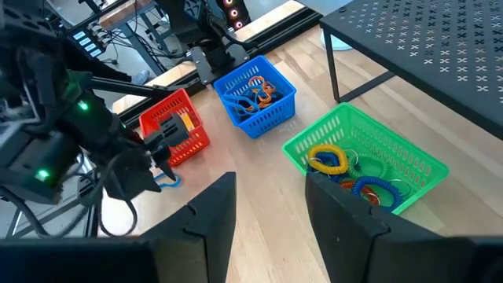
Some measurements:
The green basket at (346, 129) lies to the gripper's right.
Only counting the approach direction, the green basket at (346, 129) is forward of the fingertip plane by 10.2 inches.
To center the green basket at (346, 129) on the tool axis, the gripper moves 5.1 inches to the right and 2.4 inches down.
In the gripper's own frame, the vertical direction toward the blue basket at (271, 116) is down.
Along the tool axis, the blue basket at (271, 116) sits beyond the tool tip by 12.4 inches.
